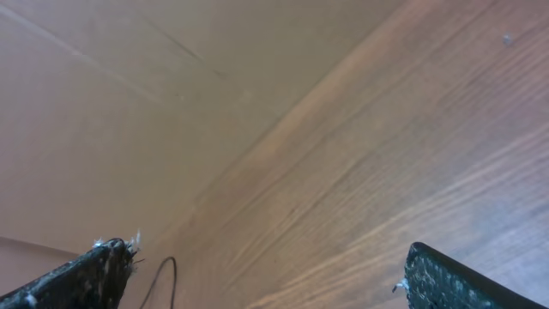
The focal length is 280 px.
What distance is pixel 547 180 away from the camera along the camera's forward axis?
288mm

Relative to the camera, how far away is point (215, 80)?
611 millimetres

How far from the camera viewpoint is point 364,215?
0.42 m

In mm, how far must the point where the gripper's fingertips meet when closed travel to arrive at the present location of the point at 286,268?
424

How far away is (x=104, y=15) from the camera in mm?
494

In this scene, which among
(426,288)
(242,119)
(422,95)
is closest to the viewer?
(426,288)

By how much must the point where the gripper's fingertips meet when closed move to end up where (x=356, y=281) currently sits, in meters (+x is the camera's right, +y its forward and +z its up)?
(0.118, 0.292, -0.143)

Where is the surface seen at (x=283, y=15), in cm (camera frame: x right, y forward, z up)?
(2.3, 54.4, 27.1)

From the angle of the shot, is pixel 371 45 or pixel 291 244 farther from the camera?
pixel 371 45

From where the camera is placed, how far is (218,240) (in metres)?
0.67

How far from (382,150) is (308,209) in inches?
6.50

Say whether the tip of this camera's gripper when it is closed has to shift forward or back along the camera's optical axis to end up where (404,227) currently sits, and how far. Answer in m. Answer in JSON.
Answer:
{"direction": "forward", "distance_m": 0.276}

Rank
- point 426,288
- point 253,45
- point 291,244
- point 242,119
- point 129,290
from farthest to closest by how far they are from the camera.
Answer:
point 129,290, point 242,119, point 253,45, point 291,244, point 426,288

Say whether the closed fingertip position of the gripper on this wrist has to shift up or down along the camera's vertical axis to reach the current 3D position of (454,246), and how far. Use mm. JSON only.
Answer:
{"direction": "down", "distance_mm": 74}

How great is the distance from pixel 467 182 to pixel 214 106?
50.9 centimetres

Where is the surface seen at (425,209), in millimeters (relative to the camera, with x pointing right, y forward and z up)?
(201, 361, -73)

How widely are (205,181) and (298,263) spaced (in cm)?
42.5

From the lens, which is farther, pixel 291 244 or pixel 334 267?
pixel 291 244

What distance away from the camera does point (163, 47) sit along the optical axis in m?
0.55

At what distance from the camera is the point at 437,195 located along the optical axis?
1.176 feet

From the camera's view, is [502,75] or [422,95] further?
[422,95]

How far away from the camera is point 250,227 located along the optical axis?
0.61 meters

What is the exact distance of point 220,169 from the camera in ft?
2.58

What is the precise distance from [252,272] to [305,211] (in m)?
0.16

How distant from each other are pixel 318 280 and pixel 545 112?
360 mm

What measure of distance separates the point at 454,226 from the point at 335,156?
225 millimetres

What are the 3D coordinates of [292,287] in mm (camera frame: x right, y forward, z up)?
(35, 457, -222)
